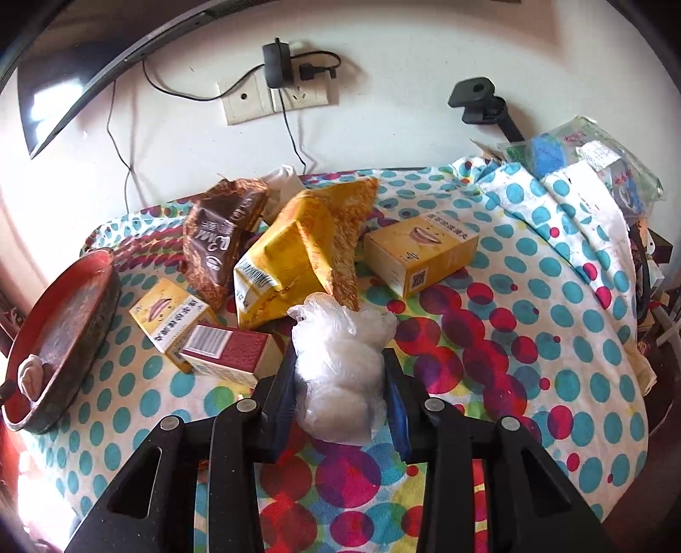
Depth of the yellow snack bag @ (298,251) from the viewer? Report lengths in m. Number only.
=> 0.150
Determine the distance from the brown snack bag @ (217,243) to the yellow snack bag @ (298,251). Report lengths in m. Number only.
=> 0.103
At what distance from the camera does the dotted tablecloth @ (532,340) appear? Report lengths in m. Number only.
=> 0.149
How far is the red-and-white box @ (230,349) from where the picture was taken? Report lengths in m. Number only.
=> 0.146
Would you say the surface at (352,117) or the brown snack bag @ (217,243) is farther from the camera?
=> surface at (352,117)
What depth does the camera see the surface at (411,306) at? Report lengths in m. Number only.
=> 0.188
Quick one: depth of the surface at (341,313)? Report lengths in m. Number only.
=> 0.117
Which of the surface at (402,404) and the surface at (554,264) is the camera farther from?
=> surface at (554,264)
